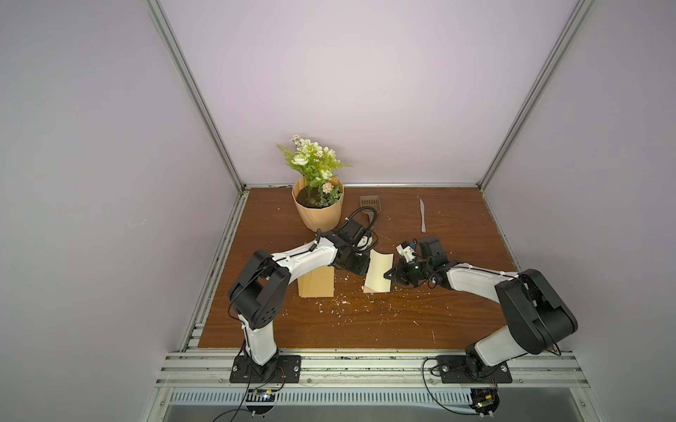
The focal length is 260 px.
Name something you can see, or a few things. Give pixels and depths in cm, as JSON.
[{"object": "aluminium front rail frame", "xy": [321, 369], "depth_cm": 76.6}, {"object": "artificial green white plant", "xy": [318, 168], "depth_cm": 87.8}]
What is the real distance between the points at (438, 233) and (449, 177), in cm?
33.5
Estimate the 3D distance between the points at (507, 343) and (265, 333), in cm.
52.5
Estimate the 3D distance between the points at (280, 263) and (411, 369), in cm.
55.5
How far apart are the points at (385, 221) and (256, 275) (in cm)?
67.8
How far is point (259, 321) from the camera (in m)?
0.479
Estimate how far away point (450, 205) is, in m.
1.175
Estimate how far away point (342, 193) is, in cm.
96.4
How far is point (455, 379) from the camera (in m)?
0.728
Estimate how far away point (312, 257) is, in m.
0.580
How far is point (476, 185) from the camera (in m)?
1.276
